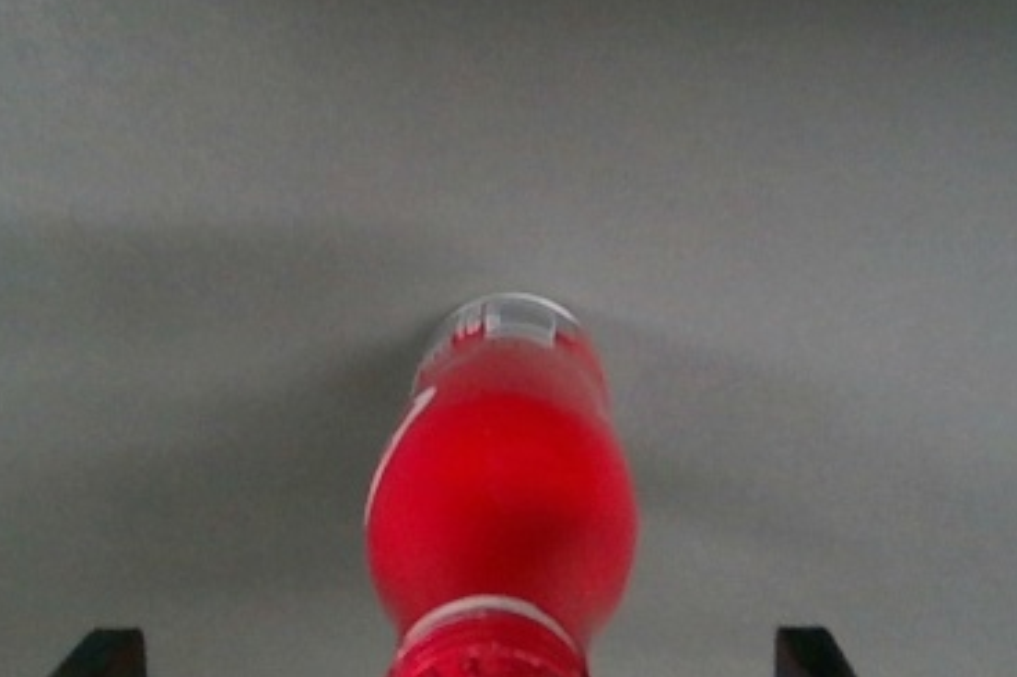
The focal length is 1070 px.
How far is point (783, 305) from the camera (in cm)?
29.7
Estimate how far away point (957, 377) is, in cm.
30.0
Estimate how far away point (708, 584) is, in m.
0.31
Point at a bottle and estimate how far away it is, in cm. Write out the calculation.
Position in the image: (498, 501)
Edge pixels: (374, 583), (625, 583)
Apparent size = 625 - 374 = 251 px
Physical size ≈ 4.1 cm
Depth = focal length × physical size / apparent size = 1070 × 4.1 / 251 = 17.5 cm
